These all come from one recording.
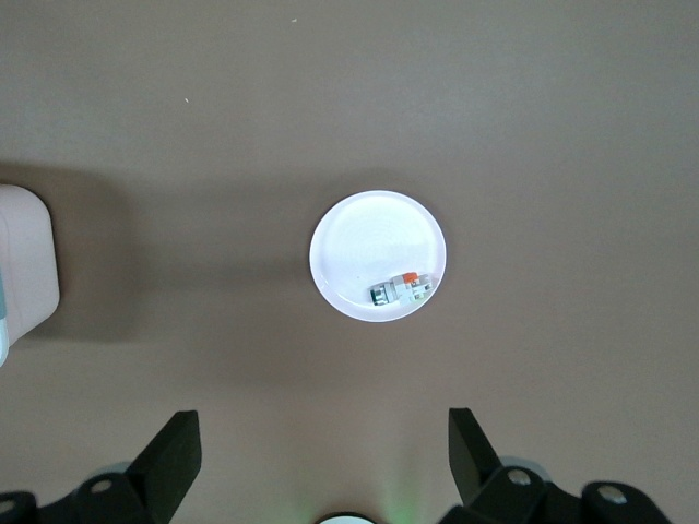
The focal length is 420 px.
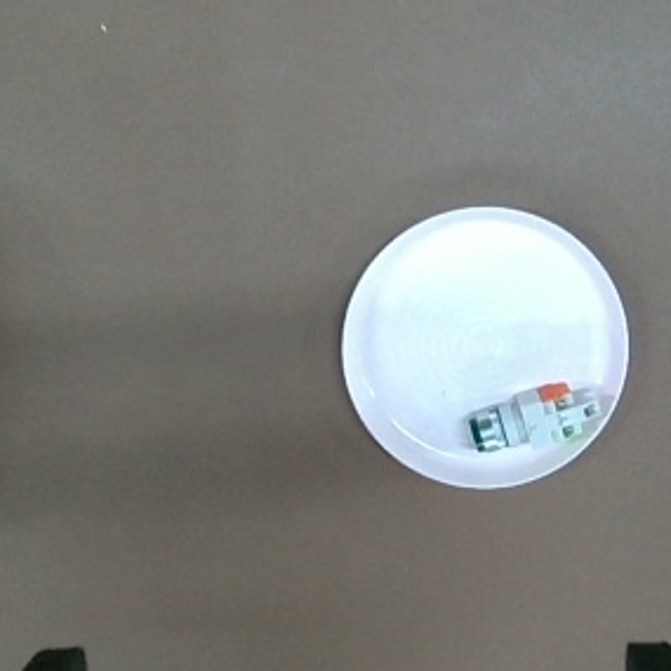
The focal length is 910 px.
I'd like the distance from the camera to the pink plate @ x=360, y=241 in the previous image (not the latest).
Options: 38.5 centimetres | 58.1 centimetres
58.1 centimetres
